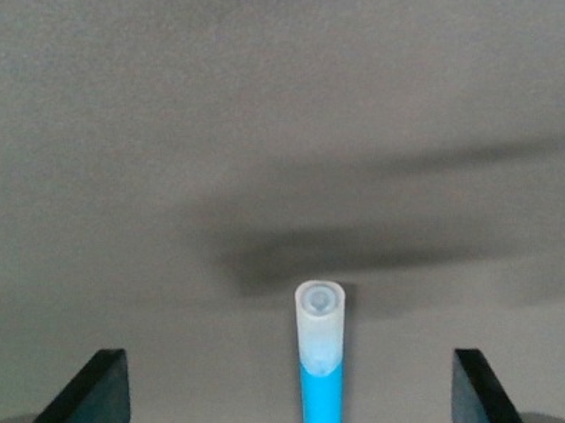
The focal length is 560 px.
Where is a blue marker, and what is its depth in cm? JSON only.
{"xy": [319, 299], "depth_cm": 16.9}
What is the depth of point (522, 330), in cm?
18.5
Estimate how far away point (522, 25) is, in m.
0.11
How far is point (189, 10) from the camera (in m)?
0.12
